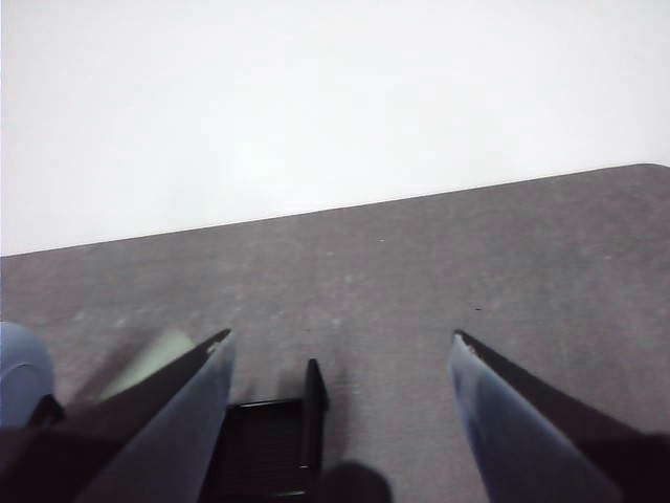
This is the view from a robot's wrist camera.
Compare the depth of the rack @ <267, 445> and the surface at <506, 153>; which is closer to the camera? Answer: the rack @ <267, 445>
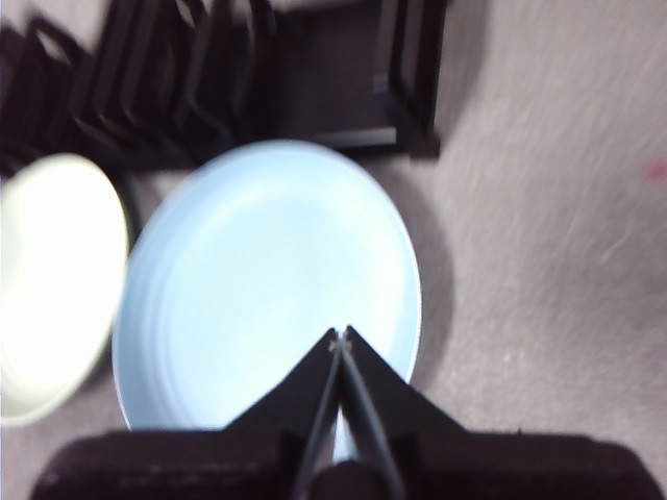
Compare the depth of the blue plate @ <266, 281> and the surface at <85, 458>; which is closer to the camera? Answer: the surface at <85, 458>
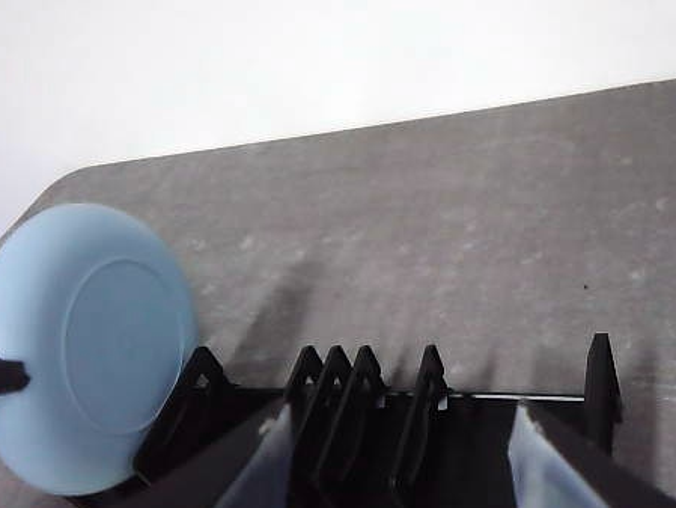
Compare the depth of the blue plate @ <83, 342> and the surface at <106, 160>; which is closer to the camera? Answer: the blue plate @ <83, 342>
